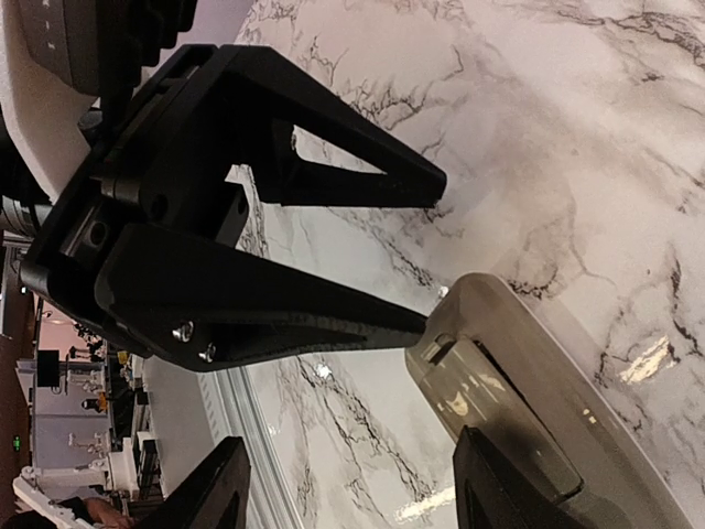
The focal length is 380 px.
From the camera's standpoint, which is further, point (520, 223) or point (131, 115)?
point (520, 223)

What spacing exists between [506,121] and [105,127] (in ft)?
0.453

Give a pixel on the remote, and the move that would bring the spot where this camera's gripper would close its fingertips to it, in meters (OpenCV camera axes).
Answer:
(518,364), offset (0.047, -0.022, 0.004)

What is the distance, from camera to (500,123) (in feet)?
0.432

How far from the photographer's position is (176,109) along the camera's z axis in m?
0.093

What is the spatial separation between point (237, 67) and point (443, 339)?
107 millimetres

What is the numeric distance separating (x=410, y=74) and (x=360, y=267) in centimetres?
10.2

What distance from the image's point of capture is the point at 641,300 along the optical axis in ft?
0.286

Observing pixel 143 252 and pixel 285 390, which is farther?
pixel 285 390

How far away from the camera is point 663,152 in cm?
8.3

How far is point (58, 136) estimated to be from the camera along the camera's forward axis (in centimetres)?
7.5

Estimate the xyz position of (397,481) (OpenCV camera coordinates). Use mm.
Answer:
(25, 101, 155)

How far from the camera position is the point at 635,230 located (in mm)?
91

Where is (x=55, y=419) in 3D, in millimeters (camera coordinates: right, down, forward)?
(-2558, 1397, 2494)

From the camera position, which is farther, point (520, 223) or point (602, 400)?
point (520, 223)

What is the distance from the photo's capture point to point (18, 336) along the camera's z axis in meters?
2.854

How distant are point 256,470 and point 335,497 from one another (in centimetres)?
10.8

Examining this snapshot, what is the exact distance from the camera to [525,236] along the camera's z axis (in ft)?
0.399
